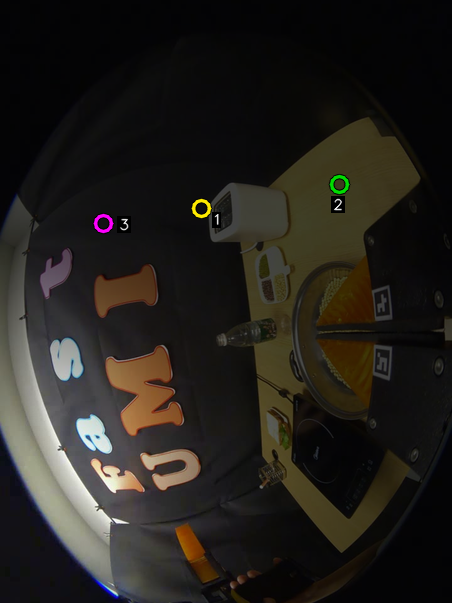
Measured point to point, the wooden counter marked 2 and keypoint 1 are 56cm apart.
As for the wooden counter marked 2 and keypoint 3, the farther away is keypoint 3.
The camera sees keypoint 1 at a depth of 69cm.
